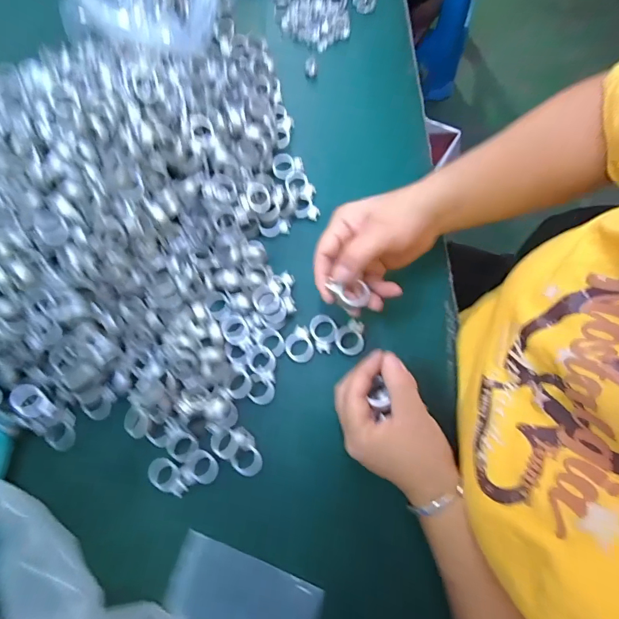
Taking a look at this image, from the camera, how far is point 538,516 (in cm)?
21.6

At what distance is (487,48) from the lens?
1305mm

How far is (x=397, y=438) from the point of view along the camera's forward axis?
29.0 centimetres

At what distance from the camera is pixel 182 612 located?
320 millimetres

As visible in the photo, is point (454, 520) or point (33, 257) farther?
point (33, 257)

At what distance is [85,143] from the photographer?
0.34m

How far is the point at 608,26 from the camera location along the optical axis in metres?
1.37

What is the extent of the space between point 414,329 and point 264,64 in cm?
36.1

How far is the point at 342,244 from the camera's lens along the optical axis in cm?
31.9

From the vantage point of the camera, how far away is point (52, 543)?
241 mm

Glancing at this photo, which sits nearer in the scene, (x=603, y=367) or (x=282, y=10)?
(x=603, y=367)

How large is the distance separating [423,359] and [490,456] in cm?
14.2

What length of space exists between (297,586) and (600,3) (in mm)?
1893

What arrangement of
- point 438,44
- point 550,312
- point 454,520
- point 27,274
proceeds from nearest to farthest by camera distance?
point 550,312, point 454,520, point 27,274, point 438,44

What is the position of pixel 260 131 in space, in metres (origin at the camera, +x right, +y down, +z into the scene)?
(-0.055, -0.194, 0.408)

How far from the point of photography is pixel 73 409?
36.4 centimetres

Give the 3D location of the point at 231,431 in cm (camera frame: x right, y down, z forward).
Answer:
(-7.5, 11.5, 35.0)

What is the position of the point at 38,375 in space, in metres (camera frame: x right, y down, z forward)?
(-0.272, 0.066, 0.355)

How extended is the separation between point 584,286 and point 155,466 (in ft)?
1.20

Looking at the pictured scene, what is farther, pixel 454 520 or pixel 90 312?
pixel 90 312

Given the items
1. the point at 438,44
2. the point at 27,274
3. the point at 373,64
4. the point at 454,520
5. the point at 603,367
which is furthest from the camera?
the point at 438,44

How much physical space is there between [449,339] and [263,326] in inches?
7.26

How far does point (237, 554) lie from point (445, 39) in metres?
1.44
